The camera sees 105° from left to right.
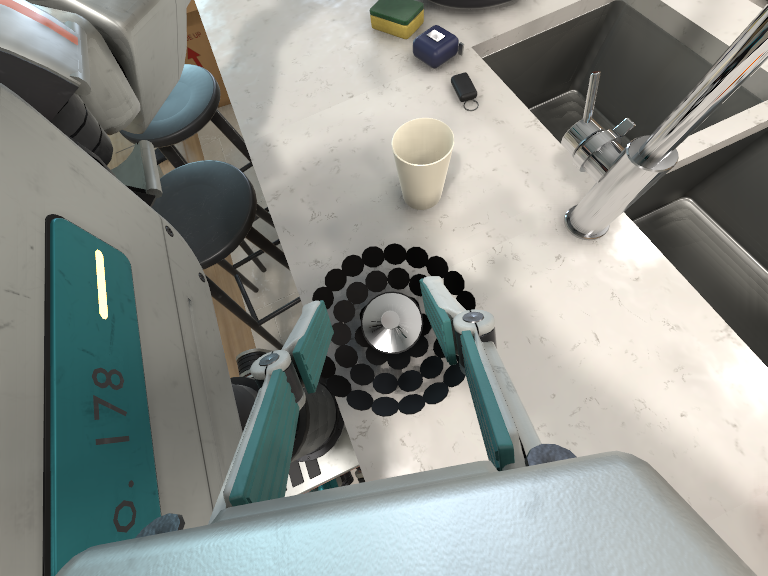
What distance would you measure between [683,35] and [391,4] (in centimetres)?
55.0

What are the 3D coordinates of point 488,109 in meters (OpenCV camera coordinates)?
(0.181, -0.309, 0.510)

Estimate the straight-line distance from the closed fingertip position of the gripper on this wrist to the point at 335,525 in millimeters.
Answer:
129

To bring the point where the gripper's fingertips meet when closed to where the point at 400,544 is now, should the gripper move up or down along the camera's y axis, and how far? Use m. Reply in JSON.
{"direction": "down", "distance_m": 0.017}

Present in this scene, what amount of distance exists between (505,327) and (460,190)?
0.222 m

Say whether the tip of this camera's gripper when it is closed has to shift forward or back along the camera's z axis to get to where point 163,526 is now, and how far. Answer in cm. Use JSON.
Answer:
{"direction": "back", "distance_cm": 11.7}

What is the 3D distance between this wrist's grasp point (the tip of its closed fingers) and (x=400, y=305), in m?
0.208

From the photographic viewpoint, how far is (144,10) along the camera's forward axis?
1.040ft

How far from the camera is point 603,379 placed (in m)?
0.349

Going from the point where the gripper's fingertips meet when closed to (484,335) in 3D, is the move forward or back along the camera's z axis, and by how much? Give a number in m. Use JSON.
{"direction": "back", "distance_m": 0.053}

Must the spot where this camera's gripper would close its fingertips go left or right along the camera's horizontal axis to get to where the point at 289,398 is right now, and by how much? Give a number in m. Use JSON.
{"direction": "left", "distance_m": 0.034}

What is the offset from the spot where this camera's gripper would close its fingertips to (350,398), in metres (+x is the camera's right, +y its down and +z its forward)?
(-0.031, 0.101, 0.146)

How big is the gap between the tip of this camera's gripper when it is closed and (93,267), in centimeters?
17.9

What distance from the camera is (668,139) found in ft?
0.887

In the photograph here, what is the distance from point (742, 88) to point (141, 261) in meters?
0.910

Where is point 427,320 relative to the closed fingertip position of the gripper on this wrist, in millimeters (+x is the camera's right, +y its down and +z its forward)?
(60, 23, 204)

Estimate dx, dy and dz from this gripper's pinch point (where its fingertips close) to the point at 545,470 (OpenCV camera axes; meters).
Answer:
(0.030, 0.010, -0.126)

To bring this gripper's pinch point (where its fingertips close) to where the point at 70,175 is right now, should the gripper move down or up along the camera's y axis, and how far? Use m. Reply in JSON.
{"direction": "up", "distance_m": 0.094}

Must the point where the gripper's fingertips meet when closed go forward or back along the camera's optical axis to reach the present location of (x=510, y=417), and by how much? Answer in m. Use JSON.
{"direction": "back", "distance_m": 0.095}

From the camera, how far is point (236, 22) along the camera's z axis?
0.687 metres
